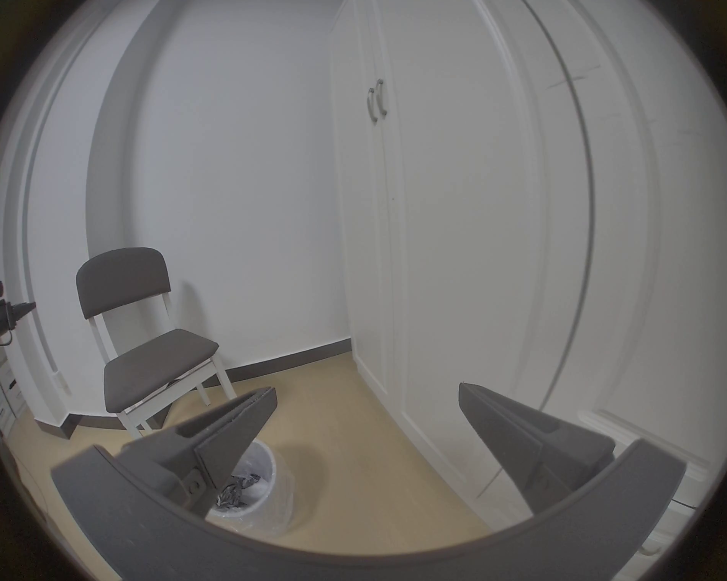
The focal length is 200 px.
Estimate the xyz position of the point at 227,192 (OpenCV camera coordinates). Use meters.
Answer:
(-0.628, -0.453, 0.747)

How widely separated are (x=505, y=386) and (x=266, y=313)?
100.9cm

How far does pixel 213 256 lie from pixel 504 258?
1.06 metres

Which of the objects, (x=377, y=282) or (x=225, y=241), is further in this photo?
(x=225, y=241)

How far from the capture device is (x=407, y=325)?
48.4 centimetres

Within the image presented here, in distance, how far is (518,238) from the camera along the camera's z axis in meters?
0.20

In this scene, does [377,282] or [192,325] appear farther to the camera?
[192,325]

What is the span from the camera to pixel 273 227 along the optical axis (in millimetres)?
879

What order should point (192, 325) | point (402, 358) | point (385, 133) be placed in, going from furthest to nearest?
1. point (192, 325)
2. point (402, 358)
3. point (385, 133)

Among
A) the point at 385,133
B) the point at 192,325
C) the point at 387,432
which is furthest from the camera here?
the point at 192,325

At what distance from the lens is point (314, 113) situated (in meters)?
0.81

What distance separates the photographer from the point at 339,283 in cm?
108.7

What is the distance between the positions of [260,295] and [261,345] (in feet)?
0.92

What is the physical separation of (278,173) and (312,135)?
27.5 centimetres

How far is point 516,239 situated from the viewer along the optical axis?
208 mm

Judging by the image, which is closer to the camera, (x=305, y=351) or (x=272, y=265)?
(x=272, y=265)

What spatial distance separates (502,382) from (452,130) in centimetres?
40.5

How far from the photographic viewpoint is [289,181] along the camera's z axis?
2.805 feet

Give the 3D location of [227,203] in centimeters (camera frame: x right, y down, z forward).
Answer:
(-62.8, -40.2, 76.0)

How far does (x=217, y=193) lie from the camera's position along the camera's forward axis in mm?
728

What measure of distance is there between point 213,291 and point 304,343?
1.821 feet

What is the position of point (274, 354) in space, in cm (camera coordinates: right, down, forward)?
(-49.3, 35.2, 101.4)

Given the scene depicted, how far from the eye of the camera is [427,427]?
0.47 m
